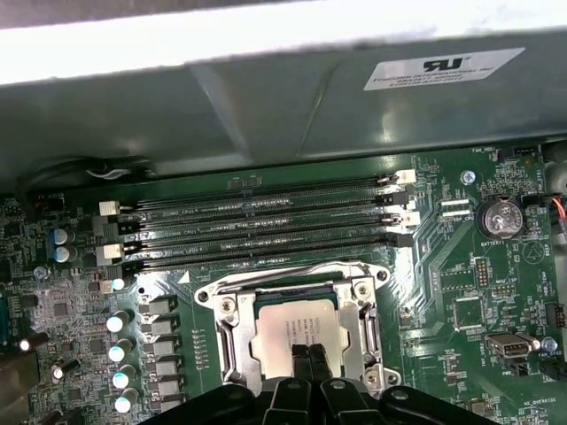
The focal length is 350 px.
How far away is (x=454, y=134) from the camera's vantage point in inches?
6.35

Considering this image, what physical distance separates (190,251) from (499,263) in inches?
6.50

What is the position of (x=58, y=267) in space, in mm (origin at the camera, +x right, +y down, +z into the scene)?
(-117, 26, 181)

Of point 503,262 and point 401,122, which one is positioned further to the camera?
point 503,262

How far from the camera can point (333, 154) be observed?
17.8cm

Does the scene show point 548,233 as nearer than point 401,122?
No

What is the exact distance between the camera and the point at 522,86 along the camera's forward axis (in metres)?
0.097

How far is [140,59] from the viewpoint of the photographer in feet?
0.114

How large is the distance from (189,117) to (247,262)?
0.096 m

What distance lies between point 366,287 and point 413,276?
2.8 cm

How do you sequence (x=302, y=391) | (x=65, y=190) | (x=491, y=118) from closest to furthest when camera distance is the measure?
(x=302, y=391) < (x=491, y=118) < (x=65, y=190)

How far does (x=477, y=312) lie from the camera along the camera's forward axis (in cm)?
18.8

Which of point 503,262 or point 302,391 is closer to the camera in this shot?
point 302,391

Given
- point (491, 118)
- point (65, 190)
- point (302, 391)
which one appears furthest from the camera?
point (65, 190)

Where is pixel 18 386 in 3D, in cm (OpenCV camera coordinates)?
(-12.7, 8.1, 16.7)

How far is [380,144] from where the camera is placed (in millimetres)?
169

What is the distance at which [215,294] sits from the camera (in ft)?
0.595

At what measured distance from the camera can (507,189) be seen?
18.8 cm

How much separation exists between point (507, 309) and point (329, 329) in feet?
0.324

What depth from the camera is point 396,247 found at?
0.558 feet

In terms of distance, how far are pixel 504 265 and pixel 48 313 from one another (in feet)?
0.799

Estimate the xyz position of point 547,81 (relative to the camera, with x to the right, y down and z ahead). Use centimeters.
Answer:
(7.4, -3.8, 9.7)

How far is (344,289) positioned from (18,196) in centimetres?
15.5
